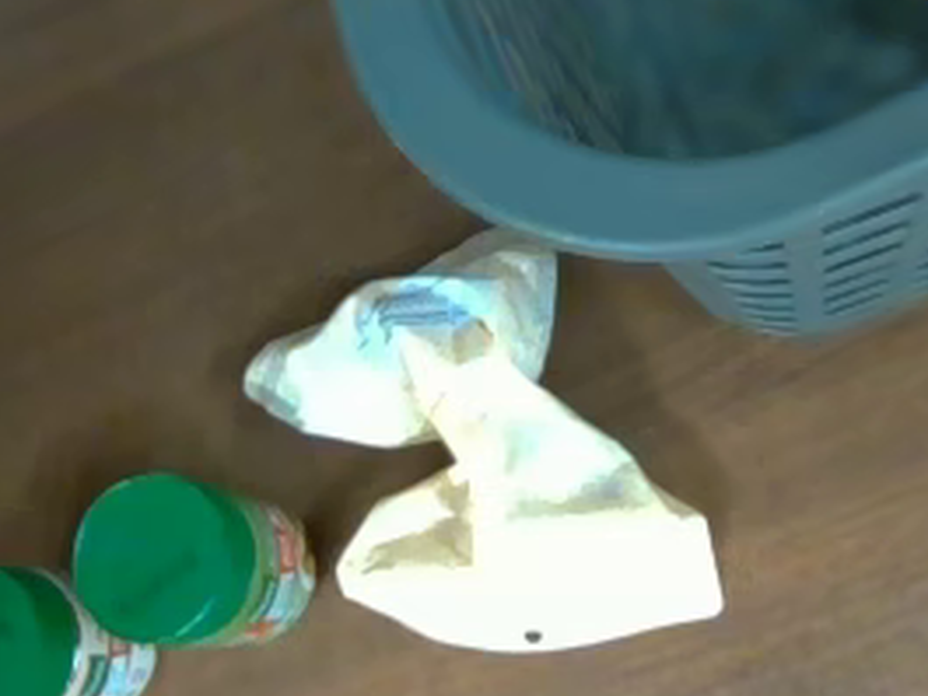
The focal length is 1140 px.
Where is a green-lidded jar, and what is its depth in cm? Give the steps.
Location: (194, 568)
Edges: (79, 531), (305, 607)
Span in pixels = √((305 - 79)² + (607 - 531)²) = 238 px
Actual span ≈ 9.6 cm
Depth = focal length · actual span / span in pixels = 1140 · 9.6 / 238 = 46.0 cm
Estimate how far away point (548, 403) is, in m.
0.448
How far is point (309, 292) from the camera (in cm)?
52.8
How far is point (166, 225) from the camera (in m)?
0.549
